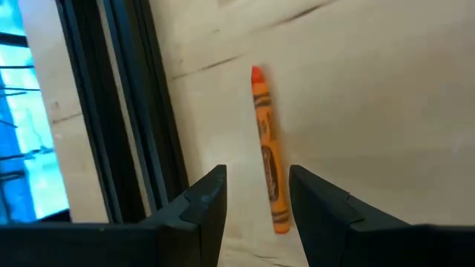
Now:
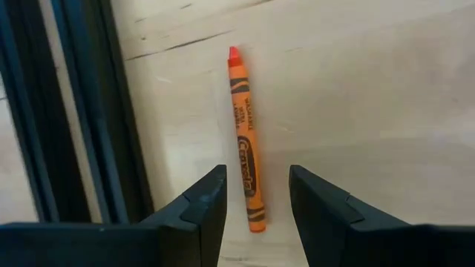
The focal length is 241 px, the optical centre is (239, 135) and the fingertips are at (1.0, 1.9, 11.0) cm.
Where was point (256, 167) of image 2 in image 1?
[278, 174]
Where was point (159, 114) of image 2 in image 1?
[196, 126]
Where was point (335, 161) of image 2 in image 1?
[353, 169]
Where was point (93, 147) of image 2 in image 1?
[144, 156]
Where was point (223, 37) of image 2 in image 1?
[246, 57]
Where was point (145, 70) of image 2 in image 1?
[184, 88]
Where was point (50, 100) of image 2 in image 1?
[113, 116]
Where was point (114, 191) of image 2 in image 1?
[161, 194]
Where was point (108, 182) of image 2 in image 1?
[156, 186]
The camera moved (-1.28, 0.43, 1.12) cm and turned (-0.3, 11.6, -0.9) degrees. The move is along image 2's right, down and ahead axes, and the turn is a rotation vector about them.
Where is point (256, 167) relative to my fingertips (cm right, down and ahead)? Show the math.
Same point in image 1: (278, 174)
Lens distortion: small
Corrected for the turn = (278, 174) rotated by (0.3, -11.6, 0.9) degrees = (228, 172)
Shift in x = 228 − 256 = -28 px
Pixels from centre = 228 − 239 = -11 px
Depth = (focal length × move right − pixels from centre × move ahead) ÷ shift = (241 × (-1.28) − (-11) × 1.12) ÷ (-28) = (-308.48 − (-12.32)) ÷ (-28) = -296.16 ÷ (-28) = 10.6 cm
Right of the camera = (x − centre x) × depth ÷ focal length = (256 − 239) × 10.6 ÷ 241 = 0.7 cm
Down from the camera = (y − centre y) × depth ÷ focal length = (167 − 135) × 10.6 ÷ 241 = 1.4 cm
Offset = (right, down, depth) − fingertips = (0.7, 1.4, 10.6) − (1.0, 1.9, 11.0) = (-0.3, -0.5, -0.4) cm
Between the fingers? yes
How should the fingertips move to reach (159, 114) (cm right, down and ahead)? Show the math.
Same point in image 1: (196, 126)
Lens distortion: small
Corrected for the turn = (196, 126) rotated by (0.3, -11.6, 0.9) degrees = (143, 123)
Shift in x = 143 − 159 = -16 px
Pixels from centre = 143 − 239 = -96 px
Depth = (focal length × move right − pixels from centre × move ahead) ÷ shift = (241 × (-1.28) − (-96) × 1.12) ÷ (-16) = (-308.48 − (-107.52)) ÷ (-16) = -200.96 ÷ (-16) = 12.6 cm
Right of the camera = (x − centre x) × depth ÷ focal length = (159 − 239) × 12.6 ÷ 241 = -4.2 cm
Down from the camera = (y − centre y) × depth ÷ focal length = (114 − 135) × 12.6 ÷ 241 = -1.1 cm
Offset = (right, down, depth) − fingertips = (-4.2, -1.1, 12.6) − (1.0, 1.9, 11.0) = (-5.2, -3.0, 1.6) cm
Between the fingers? no
